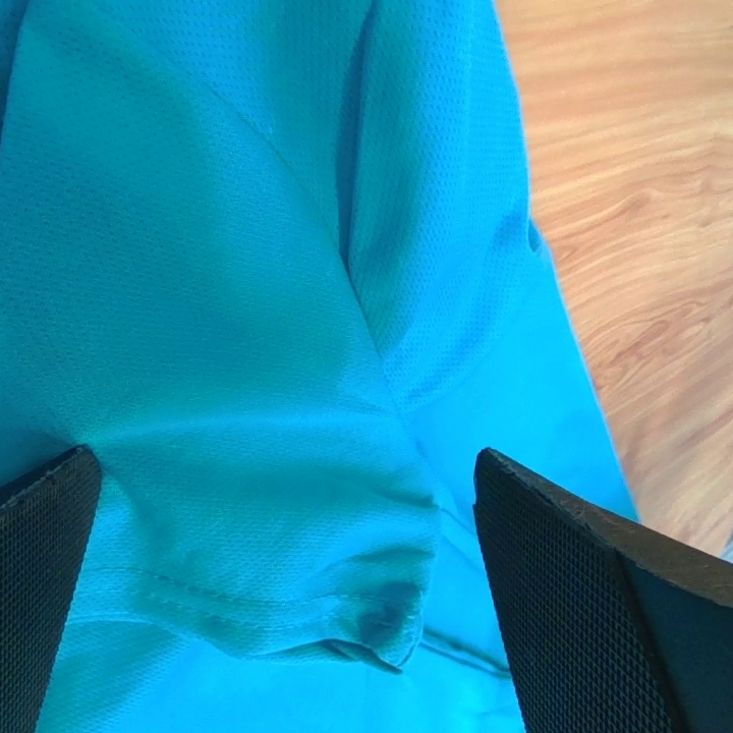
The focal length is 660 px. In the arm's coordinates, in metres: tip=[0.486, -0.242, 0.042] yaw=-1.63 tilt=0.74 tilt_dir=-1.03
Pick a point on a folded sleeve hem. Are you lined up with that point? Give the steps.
Folded sleeve hem: at (268, 597)
Where the gripper would land if it went straight down: (252, 433)
Offset right in the image ≈ 0.001 m
Offset up in the image ≈ -0.052 m
Image right, in the arm's axes = (cos(yaw), sin(yaw)) = (cos(-1.63), sin(-1.63)) = (-0.059, -0.998)
Image up, in the arm's axes = (-sin(yaw), cos(yaw)) = (0.998, -0.059)
Move = offset right · image right + offset up · image up = 0.001 · (-0.059, -0.998) + (-0.052) · (0.998, -0.059) = (-0.052, 0.002) m
Target = tip + move = (0.486, -0.242) + (-0.052, 0.002) = (0.434, -0.240) m
Distance to move = √((-0.052)² + 0.002²) = 0.052 m
Lined up (within 0.02 m)? 0.052 ≥ 0.02, so no
